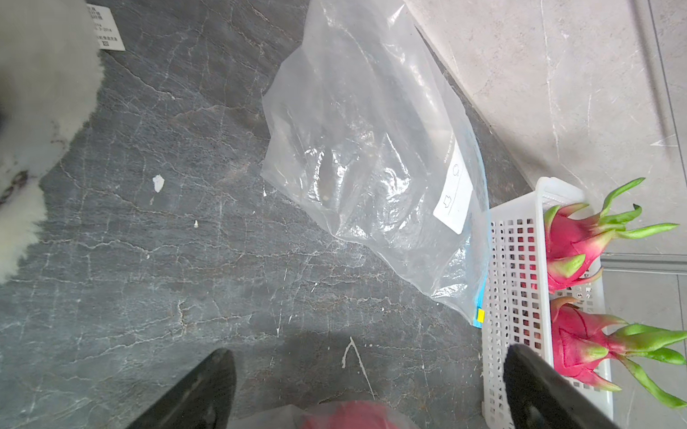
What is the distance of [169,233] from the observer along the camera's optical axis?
21.3cm

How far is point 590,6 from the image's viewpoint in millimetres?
326

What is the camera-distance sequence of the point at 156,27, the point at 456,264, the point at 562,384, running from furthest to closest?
the point at 456,264 > the point at 156,27 > the point at 562,384

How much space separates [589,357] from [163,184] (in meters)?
0.54

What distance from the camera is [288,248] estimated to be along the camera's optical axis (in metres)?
0.26

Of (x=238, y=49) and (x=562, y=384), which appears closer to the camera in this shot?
(x=562, y=384)

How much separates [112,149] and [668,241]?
3.396 feet

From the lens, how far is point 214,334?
227 millimetres

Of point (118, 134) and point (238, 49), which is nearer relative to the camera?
point (118, 134)

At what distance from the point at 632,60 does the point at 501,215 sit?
25.6cm

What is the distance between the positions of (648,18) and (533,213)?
0.25m

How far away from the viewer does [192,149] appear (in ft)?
0.73

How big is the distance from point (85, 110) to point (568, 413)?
247 mm

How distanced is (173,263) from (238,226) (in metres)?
0.05

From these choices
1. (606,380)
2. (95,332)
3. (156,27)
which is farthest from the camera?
(606,380)

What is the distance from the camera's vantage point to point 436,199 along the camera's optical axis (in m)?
0.24

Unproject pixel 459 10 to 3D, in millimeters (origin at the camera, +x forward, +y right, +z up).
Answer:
(389, 162, 265)

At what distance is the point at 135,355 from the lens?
200 mm

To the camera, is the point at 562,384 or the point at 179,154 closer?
the point at 562,384

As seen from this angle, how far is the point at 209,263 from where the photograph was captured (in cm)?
22.6

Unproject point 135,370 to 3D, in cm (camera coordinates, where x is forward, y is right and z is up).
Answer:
(20.0, -12.4, -8.7)

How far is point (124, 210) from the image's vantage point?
20.0cm

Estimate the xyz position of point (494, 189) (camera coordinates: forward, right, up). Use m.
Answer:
(0.492, 0.260, 0.040)
